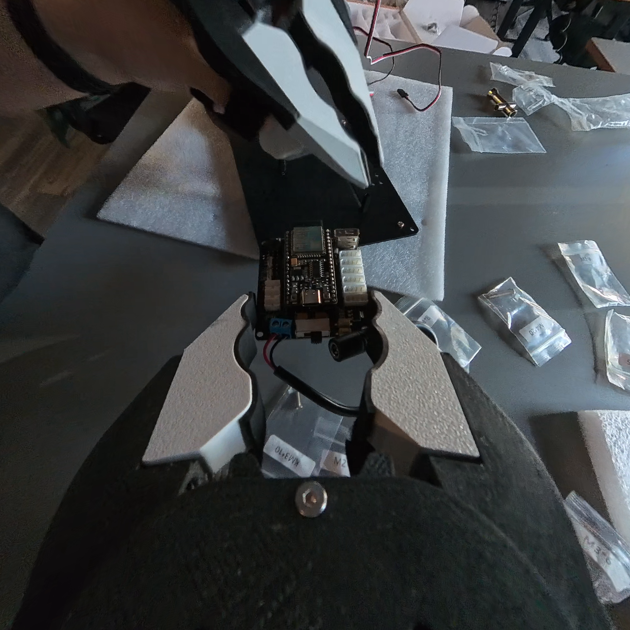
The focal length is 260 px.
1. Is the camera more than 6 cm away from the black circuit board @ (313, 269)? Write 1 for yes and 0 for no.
1
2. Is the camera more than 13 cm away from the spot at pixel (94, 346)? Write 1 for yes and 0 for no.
1
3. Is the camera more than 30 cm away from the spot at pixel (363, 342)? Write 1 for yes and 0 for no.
0
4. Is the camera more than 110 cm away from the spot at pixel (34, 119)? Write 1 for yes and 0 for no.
1
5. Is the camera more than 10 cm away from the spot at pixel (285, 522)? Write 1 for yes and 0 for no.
0
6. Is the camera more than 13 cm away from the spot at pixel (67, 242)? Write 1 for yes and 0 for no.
1
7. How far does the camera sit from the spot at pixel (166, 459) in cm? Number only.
6.1
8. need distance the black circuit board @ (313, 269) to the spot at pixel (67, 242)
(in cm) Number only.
20.3
